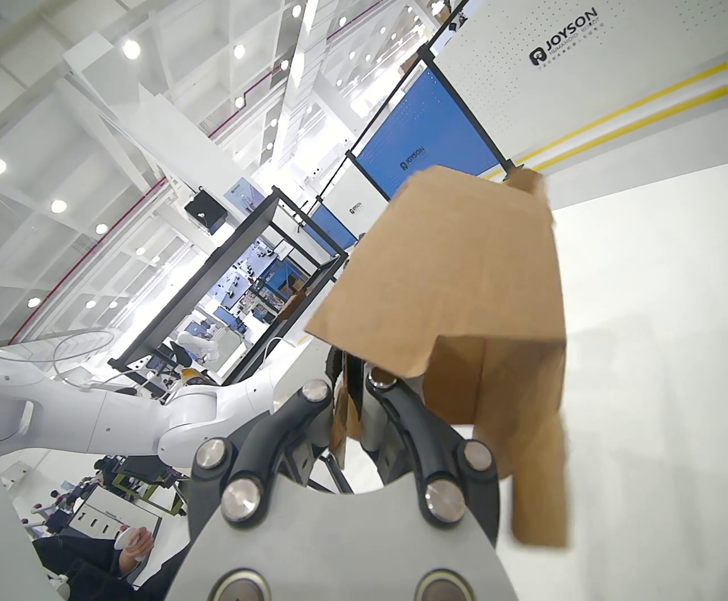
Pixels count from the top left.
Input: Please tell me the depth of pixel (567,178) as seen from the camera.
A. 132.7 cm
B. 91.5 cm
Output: A. 132.7 cm
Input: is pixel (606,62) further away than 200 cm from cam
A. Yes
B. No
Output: B. No
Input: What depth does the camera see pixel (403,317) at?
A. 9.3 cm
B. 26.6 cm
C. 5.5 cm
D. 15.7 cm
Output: A. 9.3 cm
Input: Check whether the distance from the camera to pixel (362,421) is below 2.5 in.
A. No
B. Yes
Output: A. No
